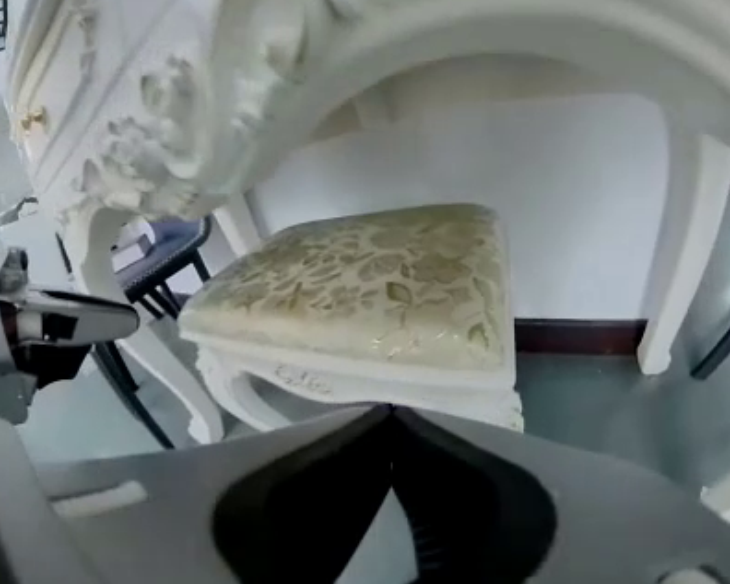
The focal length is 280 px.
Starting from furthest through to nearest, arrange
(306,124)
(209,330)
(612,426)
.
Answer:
(612,426) > (209,330) > (306,124)

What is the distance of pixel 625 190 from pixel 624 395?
1.305 feet

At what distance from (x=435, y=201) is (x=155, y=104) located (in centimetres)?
45.9

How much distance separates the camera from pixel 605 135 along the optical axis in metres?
0.29

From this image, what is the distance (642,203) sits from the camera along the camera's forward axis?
312 mm

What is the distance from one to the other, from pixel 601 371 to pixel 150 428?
3.354 ft

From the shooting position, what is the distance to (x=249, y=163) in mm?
101

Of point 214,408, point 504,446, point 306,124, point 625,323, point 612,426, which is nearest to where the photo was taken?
point 504,446

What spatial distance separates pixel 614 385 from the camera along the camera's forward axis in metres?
0.43

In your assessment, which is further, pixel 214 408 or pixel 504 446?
pixel 214 408

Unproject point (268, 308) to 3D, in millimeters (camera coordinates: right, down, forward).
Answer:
(-83, 15, 234)

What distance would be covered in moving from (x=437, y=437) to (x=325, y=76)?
0.381ft

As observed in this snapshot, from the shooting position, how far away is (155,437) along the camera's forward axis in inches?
21.88

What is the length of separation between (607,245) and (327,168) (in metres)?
0.55

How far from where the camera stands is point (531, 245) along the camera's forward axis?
45.1 cm

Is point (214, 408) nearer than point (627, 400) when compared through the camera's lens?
No

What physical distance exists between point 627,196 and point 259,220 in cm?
80.3

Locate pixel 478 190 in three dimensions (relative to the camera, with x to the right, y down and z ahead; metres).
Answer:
(0.194, -0.175, 0.435)

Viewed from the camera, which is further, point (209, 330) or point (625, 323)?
point (625, 323)

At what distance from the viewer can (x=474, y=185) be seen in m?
0.43

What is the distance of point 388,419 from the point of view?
10.1 centimetres

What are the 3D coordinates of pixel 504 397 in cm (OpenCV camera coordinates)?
(8.5, 6.6, 15.5)

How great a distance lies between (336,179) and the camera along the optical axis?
542mm
